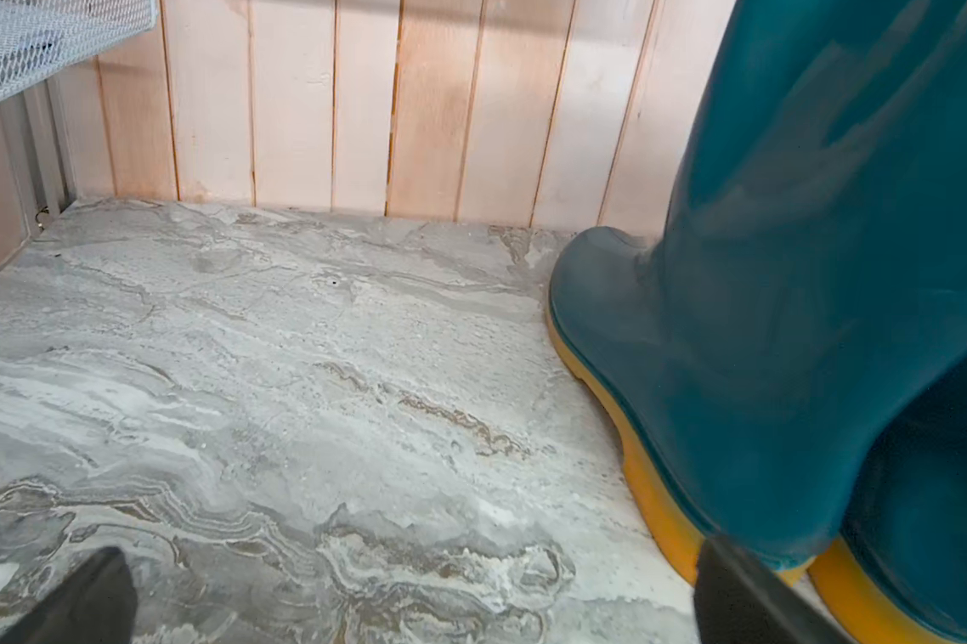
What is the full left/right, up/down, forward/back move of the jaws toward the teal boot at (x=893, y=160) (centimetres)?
right by 13.5 cm, then up by 3.4 cm, then forward by 9.0 cm

